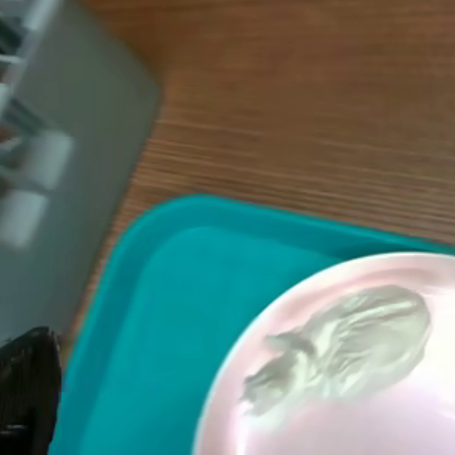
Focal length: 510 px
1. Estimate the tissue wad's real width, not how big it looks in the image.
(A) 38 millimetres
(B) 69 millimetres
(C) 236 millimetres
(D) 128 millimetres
A
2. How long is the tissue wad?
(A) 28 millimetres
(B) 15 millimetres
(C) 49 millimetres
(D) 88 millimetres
D
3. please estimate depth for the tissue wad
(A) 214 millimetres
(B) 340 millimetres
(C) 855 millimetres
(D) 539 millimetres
A
